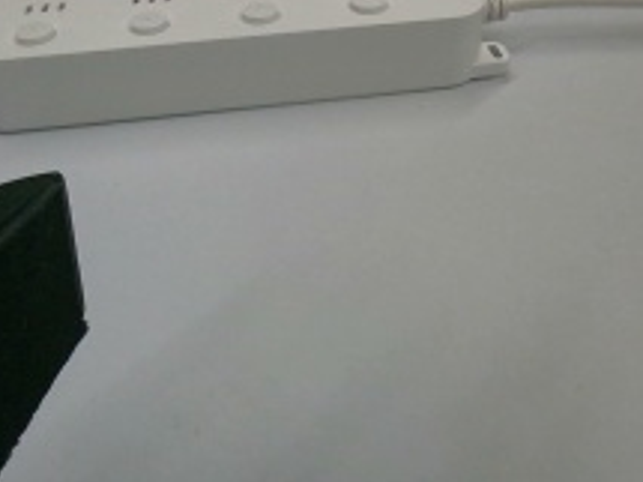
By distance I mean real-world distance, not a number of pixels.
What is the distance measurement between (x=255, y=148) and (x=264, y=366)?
0.316 ft

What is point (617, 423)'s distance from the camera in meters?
0.16

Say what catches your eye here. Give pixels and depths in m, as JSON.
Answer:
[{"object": "white power strip", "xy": [225, 34], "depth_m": 0.240}]

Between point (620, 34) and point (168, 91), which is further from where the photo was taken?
point (620, 34)

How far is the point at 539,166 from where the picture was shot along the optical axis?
227 mm

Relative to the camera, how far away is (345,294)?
0.623 feet

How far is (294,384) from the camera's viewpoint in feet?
0.55

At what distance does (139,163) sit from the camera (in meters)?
0.24

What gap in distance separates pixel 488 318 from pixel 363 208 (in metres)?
0.06

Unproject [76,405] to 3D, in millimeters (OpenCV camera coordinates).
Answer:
(-63, 42, 167)

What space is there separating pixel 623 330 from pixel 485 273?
4.0 cm

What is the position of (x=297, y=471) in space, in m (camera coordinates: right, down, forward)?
(-0.006, 0.054, 0.152)

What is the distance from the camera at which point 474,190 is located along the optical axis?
21.9 centimetres

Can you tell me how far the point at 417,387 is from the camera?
167mm

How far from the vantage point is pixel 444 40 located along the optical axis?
0.25 metres

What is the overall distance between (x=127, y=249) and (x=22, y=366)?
128 millimetres

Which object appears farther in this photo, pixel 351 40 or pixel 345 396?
pixel 351 40

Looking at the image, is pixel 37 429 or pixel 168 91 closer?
pixel 37 429
